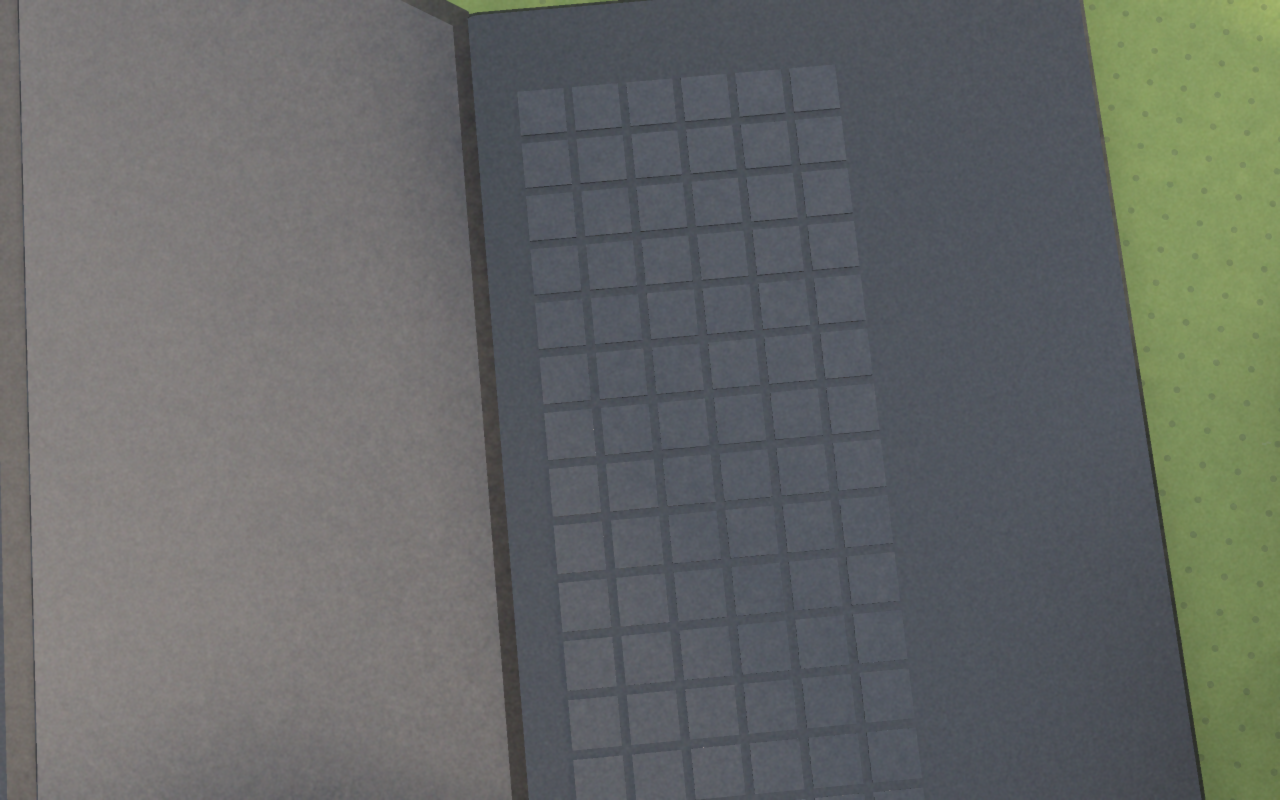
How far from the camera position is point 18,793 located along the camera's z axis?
0.39 meters

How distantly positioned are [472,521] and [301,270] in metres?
0.10

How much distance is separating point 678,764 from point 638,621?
4.7cm

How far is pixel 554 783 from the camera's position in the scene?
1.809 feet

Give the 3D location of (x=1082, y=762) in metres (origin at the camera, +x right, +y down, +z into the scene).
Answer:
(0.143, 0.117, 0.553)

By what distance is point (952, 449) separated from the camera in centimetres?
57.3

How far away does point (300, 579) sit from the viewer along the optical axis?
1.568ft

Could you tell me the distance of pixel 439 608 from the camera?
52.8 cm

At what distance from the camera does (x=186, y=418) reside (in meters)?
0.45

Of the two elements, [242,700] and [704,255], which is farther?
[704,255]

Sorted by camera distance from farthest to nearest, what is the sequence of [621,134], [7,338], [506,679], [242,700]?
1. [621,134]
2. [506,679]
3. [242,700]
4. [7,338]

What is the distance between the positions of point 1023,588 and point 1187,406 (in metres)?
0.09

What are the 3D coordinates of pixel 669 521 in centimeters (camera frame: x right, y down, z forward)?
(1.0, 4.0, 56.7)

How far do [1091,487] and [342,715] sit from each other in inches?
10.11

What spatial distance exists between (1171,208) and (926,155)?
9.0 cm

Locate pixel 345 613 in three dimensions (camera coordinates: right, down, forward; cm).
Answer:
(-8.4, 6.1, 49.1)

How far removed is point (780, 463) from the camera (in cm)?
57.1

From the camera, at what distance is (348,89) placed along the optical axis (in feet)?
1.76

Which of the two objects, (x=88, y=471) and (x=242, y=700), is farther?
(x=242, y=700)

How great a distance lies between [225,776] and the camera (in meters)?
0.44

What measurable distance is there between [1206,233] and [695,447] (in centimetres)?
19.6

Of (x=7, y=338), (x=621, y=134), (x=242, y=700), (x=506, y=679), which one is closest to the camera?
(x=7, y=338)

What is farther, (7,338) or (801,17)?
(801,17)
